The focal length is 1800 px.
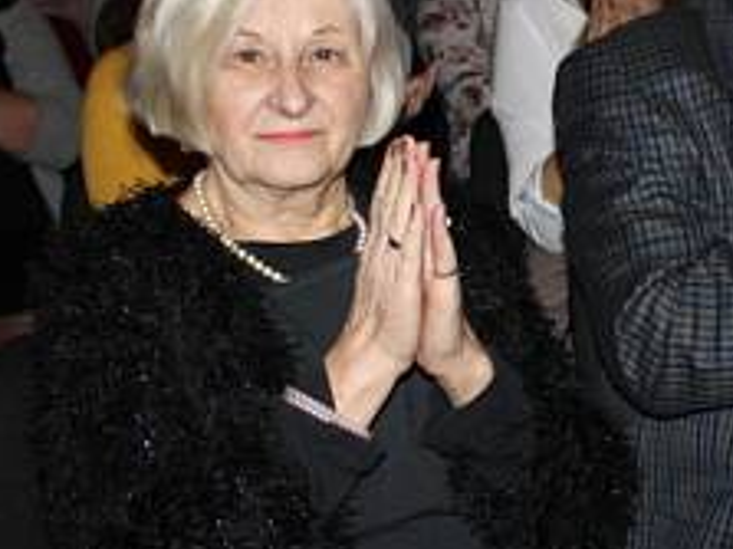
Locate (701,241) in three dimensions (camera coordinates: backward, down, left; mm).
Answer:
(-2084, -38, -390)

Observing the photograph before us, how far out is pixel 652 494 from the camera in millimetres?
2166

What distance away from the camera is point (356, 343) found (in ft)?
6.27

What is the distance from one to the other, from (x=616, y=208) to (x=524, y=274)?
0.14 m

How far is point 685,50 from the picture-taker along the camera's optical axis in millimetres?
2227

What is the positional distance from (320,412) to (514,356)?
0.89ft

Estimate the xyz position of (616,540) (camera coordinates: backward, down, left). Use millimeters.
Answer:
(-2067, 306, -286)

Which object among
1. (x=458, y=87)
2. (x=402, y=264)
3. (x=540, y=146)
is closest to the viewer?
(x=402, y=264)

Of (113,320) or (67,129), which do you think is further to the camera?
(67,129)

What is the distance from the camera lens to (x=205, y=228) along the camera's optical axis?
2.05m

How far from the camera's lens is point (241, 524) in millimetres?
1871

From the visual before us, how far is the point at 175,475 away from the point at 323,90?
0.45 metres

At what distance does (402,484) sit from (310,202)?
343 millimetres

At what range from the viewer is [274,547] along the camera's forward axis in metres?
1.87

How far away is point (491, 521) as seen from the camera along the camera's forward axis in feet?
6.57

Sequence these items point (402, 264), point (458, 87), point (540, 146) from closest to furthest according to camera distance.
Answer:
point (402, 264)
point (540, 146)
point (458, 87)

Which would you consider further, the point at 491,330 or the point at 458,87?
the point at 458,87

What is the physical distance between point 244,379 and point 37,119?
197 centimetres

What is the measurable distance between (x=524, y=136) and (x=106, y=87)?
0.79m

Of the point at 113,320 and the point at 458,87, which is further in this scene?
the point at 458,87

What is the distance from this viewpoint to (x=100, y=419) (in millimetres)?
1898

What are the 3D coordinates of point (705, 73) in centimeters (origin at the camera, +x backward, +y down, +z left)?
(-219, -25, -42)

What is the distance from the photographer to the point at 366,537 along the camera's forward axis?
1999mm
